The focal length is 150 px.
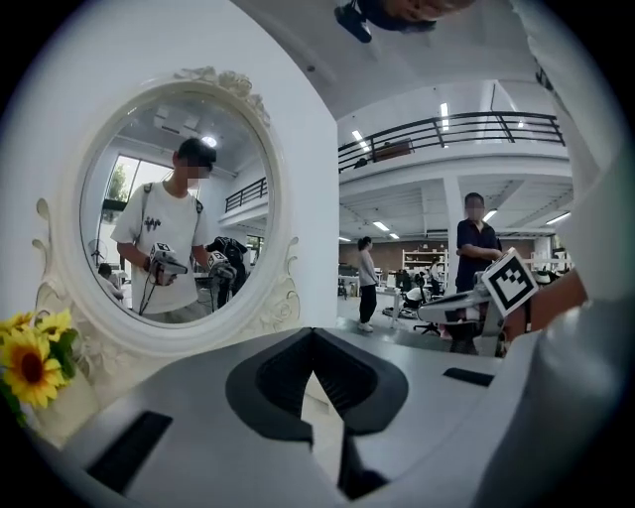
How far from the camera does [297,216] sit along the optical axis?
49.8 cm

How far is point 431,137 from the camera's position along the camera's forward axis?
1.894 meters

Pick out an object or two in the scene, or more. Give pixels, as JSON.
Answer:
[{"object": "mirror", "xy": [169, 218]}]

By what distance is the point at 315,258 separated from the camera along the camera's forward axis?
595 millimetres

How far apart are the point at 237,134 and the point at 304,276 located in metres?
0.498

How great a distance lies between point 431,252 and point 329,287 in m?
5.941

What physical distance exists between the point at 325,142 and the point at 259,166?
0.495 metres

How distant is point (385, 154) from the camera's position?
2369 mm

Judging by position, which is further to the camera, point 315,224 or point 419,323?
point 419,323

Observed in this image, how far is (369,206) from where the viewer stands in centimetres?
362.2

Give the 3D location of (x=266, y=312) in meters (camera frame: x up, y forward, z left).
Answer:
(-0.159, 0.386, 0.132)

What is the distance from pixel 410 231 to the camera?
16.125 ft

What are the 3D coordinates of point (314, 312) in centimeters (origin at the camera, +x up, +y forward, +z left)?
(-23.6, 58.6, 0.1)

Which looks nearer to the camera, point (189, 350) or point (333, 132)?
point (189, 350)

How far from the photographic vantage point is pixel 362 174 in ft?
7.986

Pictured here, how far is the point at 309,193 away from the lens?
1.826 ft

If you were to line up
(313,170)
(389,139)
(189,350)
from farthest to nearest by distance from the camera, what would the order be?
(389,139)
(313,170)
(189,350)

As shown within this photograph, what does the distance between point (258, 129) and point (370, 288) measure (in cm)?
233.3
